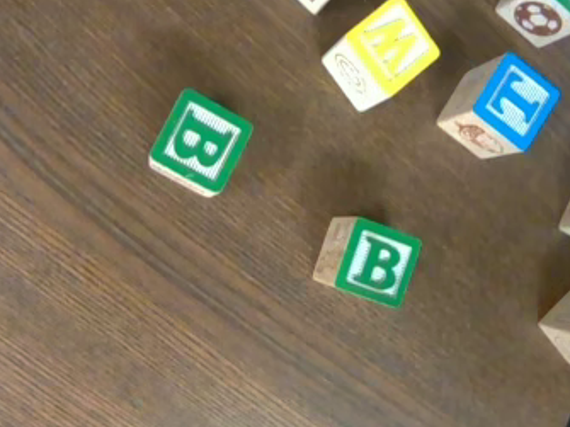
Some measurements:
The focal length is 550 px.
estimated width of the blue-lettered cube located at (502, 102) (metres)	0.040
estimated width of the block located at (385, 51) (metres)	0.039
dist the blue-lettered cube located at (502, 102) to the block located at (385, 51) (metres)	0.054
